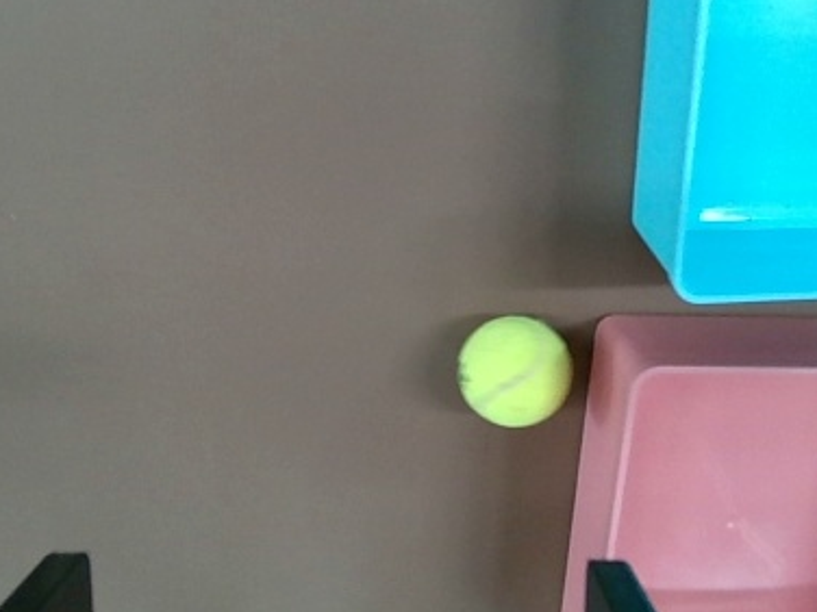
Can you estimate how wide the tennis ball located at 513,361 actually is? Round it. 7 cm
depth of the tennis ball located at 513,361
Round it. 49 cm
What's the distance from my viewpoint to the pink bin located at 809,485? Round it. 57 cm
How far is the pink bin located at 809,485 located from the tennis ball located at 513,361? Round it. 25 cm
